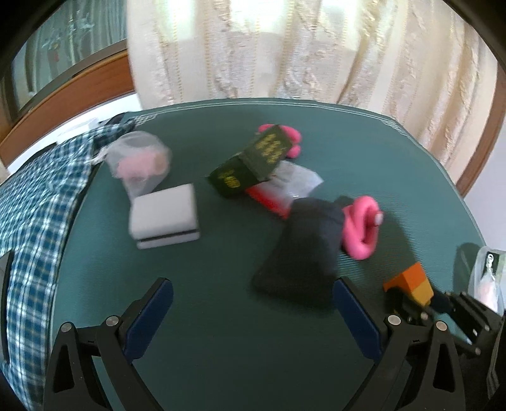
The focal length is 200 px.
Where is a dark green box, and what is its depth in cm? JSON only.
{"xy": [250, 167], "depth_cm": 15.1}
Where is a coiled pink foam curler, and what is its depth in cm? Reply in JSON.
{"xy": [362, 216], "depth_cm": 16.8}
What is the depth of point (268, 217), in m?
0.195
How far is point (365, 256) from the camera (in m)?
0.161
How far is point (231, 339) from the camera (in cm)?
12.7
